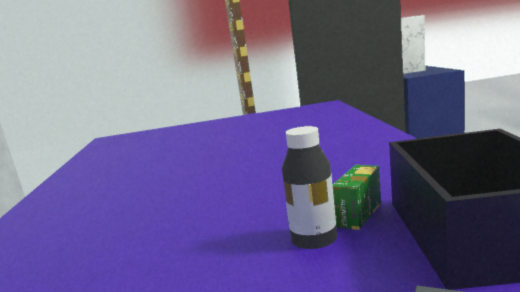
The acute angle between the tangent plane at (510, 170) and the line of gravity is 0 deg.
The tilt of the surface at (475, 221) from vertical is 0 deg.
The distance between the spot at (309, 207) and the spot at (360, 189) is 2.6 inches.
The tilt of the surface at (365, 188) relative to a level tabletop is 89 deg.
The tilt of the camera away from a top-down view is 76 deg.
